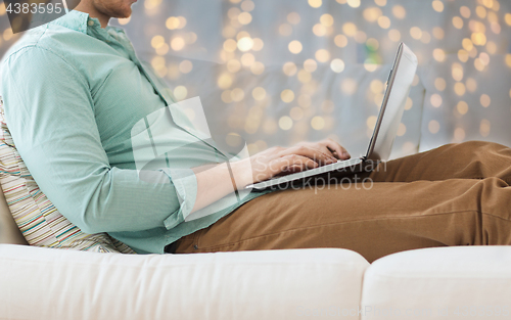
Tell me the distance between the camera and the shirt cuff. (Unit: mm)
Somewhere near 823 millimeters.
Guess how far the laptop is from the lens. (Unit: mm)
The depth is 880 millimeters.
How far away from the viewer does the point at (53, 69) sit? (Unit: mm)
Estimated at 801 millimeters.
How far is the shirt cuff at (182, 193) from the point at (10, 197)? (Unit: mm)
Approximately 276 millimeters.
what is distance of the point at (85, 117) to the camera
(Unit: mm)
That's 807 millimeters.
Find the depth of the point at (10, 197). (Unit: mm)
841 millimeters, roughly.
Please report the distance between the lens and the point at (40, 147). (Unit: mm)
Looks like 777 millimeters.
